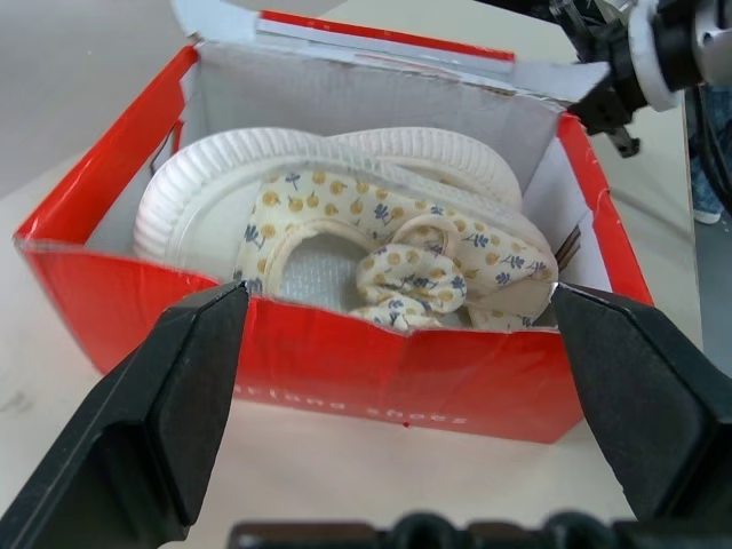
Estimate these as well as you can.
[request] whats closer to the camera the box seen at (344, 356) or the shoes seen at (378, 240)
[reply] The box
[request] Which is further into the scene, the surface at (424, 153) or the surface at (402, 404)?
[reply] The surface at (424, 153)
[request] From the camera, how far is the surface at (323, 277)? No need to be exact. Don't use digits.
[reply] Seventeen centimetres
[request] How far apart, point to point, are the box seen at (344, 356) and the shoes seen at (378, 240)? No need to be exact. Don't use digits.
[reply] Five centimetres
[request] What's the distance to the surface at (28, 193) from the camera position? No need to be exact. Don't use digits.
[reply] Twenty-three centimetres
